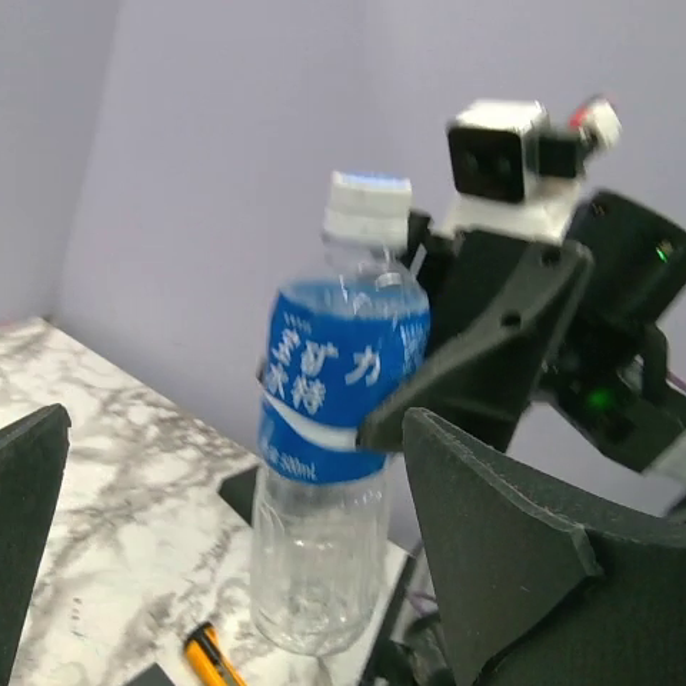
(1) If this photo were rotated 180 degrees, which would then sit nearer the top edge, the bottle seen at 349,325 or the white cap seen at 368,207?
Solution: the bottle
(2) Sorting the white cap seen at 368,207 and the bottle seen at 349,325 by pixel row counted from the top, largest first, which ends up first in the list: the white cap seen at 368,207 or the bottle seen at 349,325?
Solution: the bottle
